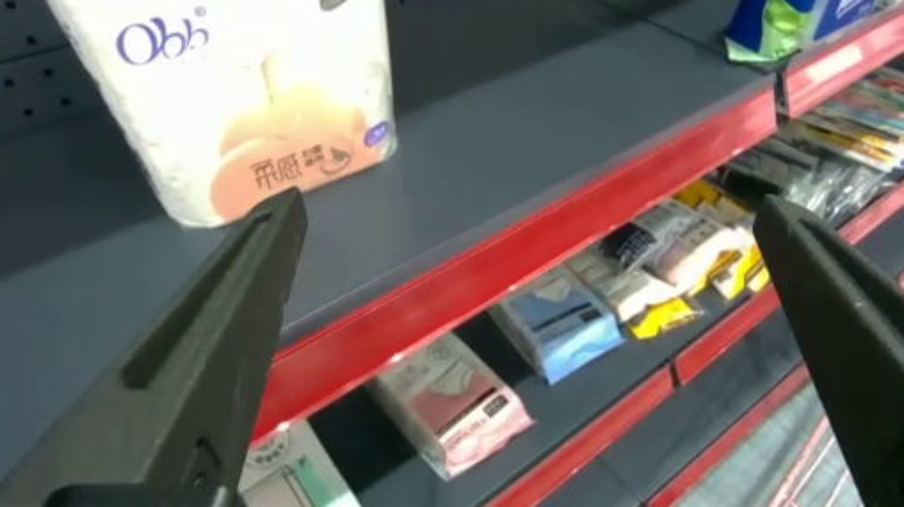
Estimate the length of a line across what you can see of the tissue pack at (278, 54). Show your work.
Real span ≈ 15.5 cm
Edge pixels: (88, 70), (387, 46)
Span in pixels = √((387 - 88)² + (70 - 46)²) = 300 px
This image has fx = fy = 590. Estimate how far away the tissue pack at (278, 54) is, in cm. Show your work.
Distance = focal length · real span / span in pixels = 590 · 15.5 / 300 = 30.5 cm
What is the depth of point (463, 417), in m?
0.672
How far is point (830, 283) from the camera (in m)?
0.108
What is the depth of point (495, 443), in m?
0.674
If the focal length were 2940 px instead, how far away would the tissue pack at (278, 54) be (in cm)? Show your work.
Distance = focal length · real span / span in pixels = 2940 · 15.5 / 300 = 151.9 cm
